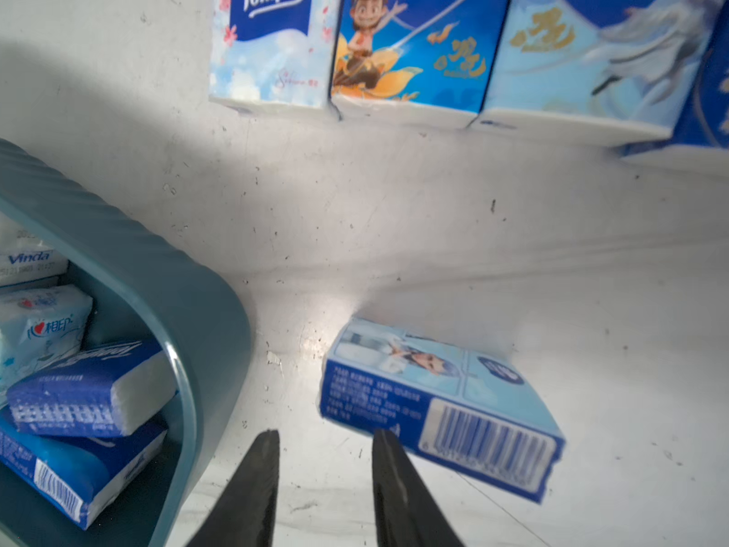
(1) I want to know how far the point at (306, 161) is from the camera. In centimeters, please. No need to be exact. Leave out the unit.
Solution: 14
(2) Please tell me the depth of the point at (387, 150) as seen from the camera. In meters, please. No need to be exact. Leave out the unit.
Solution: 0.14
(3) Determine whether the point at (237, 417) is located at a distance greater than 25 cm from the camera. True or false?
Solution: false
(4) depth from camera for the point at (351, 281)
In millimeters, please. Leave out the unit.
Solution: 150
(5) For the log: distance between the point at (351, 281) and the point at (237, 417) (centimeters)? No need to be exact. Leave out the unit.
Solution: 11
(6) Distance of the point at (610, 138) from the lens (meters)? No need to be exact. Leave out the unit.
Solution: 0.11
